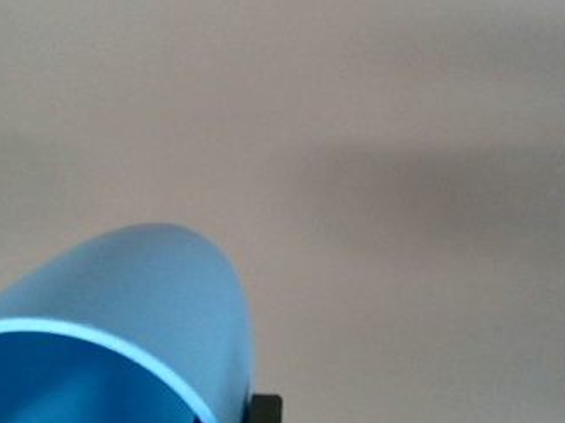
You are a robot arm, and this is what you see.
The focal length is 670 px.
**Estimate how far from the lens the spot at x=200, y=188 is.**
44.3 centimeters

**How do the spot at x=0, y=282 and the spot at x=131, y=258 compare, which is closer to the camera?**
The spot at x=131, y=258

**For this image, determine the depth of the spot at x=26, y=153.**
43.4 centimeters

**How far from the camera would you say the spot at x=26, y=250 is?**
46.5 centimeters

